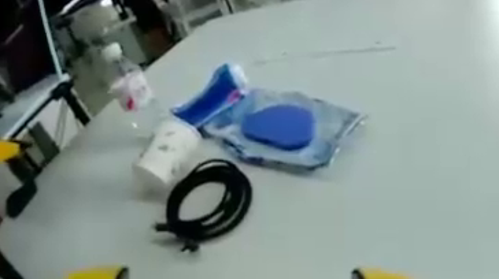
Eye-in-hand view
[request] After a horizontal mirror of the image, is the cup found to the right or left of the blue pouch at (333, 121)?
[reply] right
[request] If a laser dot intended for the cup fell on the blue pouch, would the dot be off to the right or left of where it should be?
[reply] right
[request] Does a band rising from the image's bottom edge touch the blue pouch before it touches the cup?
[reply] no
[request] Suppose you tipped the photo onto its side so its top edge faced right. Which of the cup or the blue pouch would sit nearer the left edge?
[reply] the cup
